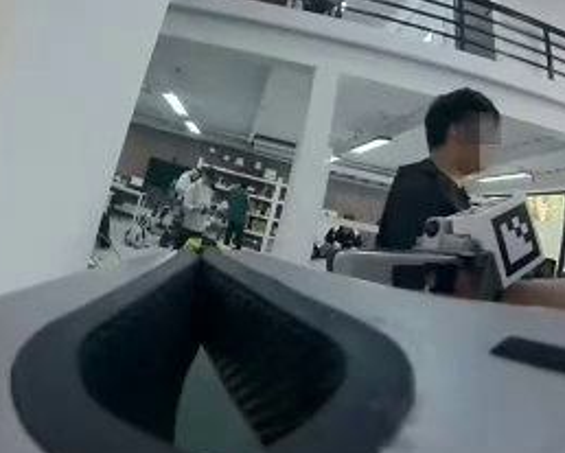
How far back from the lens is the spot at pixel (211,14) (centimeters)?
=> Approximately 236.9 centimeters.
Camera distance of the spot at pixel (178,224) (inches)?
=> The spot at pixel (178,224) sits about 196.4 inches away.
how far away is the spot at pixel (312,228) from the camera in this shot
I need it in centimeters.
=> It's 273.9 centimeters away.
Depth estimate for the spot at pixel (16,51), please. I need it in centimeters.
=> About 24.6 centimeters from the camera.
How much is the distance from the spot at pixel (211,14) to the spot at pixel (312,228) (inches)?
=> About 78.7 inches.
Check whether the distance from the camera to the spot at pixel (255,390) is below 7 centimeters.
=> No.
